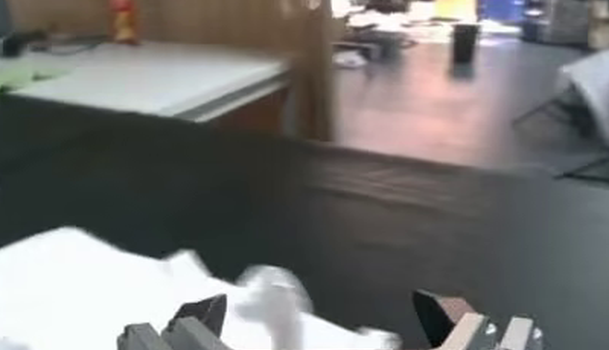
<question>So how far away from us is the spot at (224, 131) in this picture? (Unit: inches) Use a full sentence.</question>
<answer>From the viewpoint of this photo, the spot at (224, 131) is 26.3 in away.</answer>
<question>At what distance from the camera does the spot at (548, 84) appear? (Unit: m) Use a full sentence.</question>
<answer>Along the camera's viewing axis, the spot at (548, 84) is 4.142 m out.</answer>
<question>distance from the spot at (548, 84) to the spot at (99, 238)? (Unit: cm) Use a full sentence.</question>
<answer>The straight-line distance between the spot at (548, 84) and the spot at (99, 238) is 438.2 cm.</answer>
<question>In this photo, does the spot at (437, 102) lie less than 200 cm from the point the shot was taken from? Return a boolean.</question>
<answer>false</answer>
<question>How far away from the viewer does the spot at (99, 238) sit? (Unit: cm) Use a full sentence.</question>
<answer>The spot at (99, 238) appears at a camera distance of 43.0 cm.</answer>
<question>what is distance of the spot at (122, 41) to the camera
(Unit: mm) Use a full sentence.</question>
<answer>From the viewpoint of this photo, the spot at (122, 41) is 1415 mm away.</answer>
